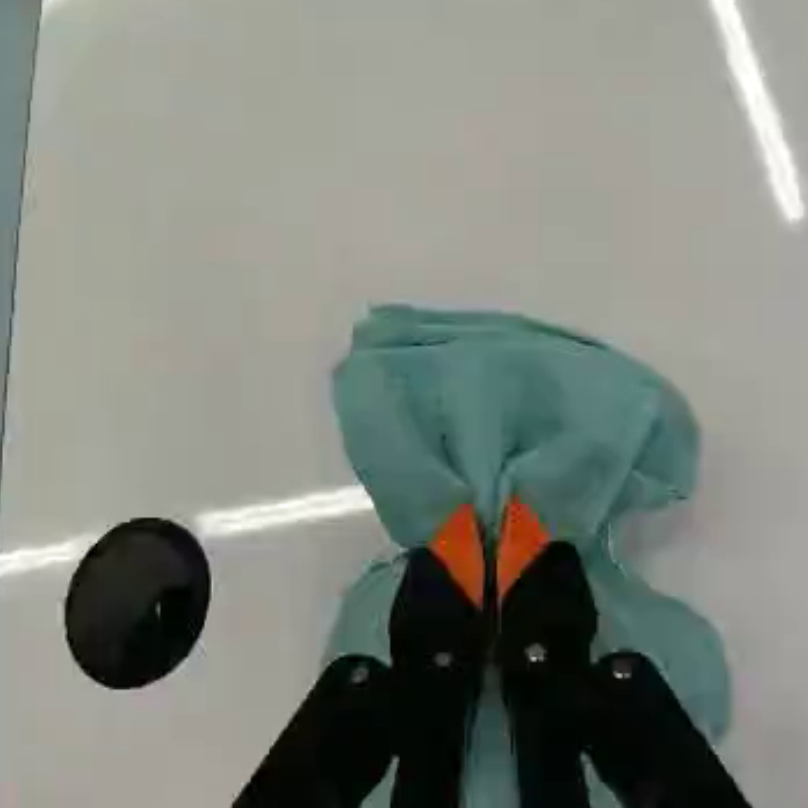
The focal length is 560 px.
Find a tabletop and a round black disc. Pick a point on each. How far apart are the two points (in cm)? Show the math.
Tabletop: at (767, 435), depth ≈ 25.4 cm
Round black disc: at (138, 604), depth ≈ 28.2 cm
Gap in the image plane ≈ 31.9 cm
Depth gap = 28.2 - 25.4 = 2.8 cm
Distance = √(gap in the image plane² + depth gap²) = √(31.9² + 2.8²) = 32.0 cm
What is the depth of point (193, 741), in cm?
25.7
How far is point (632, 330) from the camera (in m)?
0.28
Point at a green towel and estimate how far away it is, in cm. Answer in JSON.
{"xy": [500, 400], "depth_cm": 19.6}
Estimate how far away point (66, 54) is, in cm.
40.4
